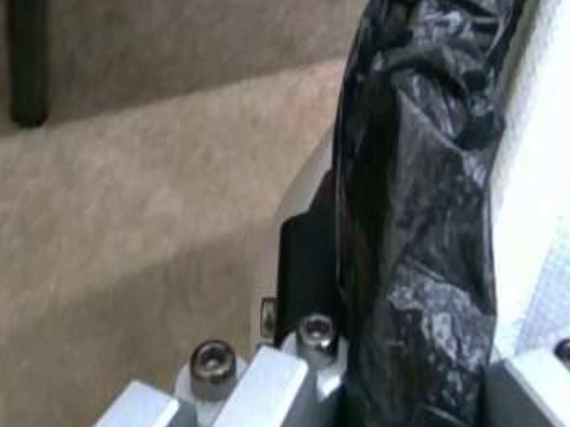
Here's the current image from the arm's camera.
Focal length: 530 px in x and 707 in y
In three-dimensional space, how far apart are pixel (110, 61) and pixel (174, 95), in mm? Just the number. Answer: 58
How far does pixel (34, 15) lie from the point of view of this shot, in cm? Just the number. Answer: 32.1
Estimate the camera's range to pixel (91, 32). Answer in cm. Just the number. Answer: 45.7
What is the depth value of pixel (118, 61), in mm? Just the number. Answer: 462
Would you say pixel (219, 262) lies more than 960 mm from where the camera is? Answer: No
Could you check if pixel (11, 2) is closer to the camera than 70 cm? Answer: Yes
